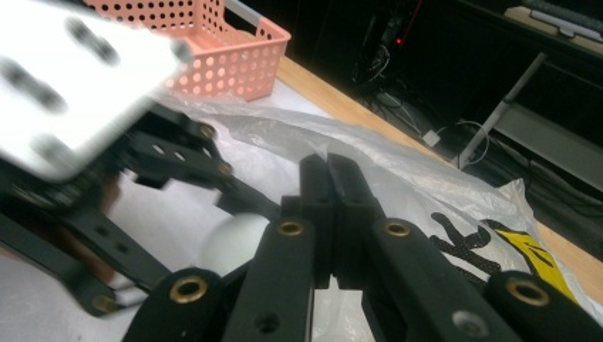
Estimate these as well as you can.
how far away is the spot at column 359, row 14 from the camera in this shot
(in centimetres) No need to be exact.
135 cm.
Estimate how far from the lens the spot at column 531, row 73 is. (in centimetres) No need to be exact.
124 cm.
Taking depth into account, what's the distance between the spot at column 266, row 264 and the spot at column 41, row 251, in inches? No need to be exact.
4 in.
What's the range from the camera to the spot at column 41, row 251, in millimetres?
106 mm.
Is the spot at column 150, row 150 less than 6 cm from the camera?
Nope.
